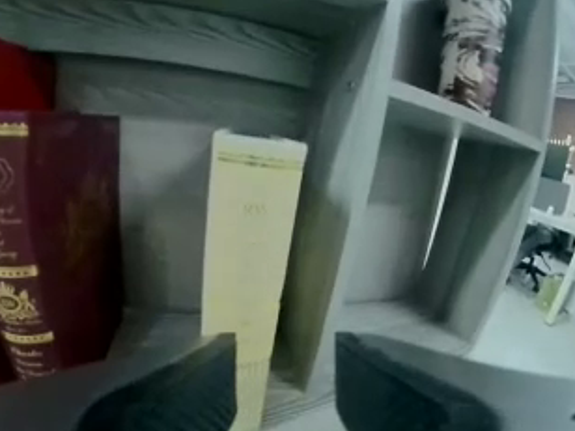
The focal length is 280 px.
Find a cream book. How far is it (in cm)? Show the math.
Pixel: (254, 260)
Endpoints: (201, 278), (283, 288)
Apparent span = sqrt((283 - 201)**2 + (288 - 278)**2) = 83 px
Actual span ~ 4.5 cm
Distance from the camera = focal length * actual span / apparent span = 280 * 4.5 / 83 = 15.2 cm
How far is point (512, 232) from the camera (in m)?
0.30
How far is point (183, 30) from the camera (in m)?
0.22
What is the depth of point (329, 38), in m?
0.25
